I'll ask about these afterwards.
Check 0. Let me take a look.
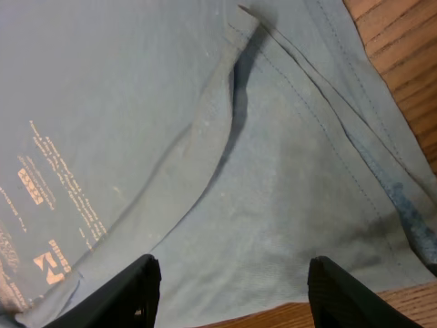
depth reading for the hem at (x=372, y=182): 14.4 centimetres.
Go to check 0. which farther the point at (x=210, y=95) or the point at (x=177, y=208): The point at (x=177, y=208).
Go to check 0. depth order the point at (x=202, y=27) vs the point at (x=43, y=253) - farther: The point at (x=43, y=253).
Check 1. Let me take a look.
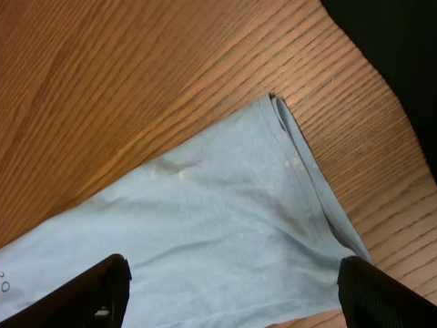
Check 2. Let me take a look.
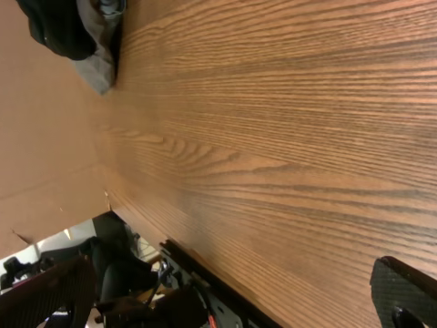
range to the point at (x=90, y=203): 89.5 centimetres.
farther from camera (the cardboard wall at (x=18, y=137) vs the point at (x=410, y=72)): The cardboard wall at (x=18, y=137).
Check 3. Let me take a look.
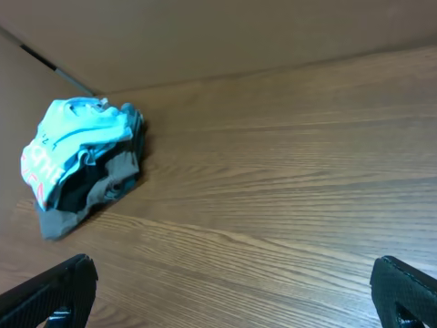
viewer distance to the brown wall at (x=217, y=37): 59.5 centimetres.
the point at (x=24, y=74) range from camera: 86.8 centimetres.
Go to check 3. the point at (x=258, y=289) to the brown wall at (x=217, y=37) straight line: 47.3 centimetres.
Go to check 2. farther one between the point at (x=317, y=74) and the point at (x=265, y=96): The point at (x=265, y=96).
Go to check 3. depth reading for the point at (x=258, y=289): 41.2 centimetres.
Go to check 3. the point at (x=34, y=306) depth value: 6.9 centimetres.
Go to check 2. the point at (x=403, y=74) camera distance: 17.1 centimetres.
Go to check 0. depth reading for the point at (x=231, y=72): 16.0 centimetres.
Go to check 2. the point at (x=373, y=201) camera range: 20.8 centimetres.
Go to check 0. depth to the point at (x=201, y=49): 17.1 centimetres.
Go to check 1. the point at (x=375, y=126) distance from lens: 20.9 centimetres.
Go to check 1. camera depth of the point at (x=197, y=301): 28.7 centimetres.
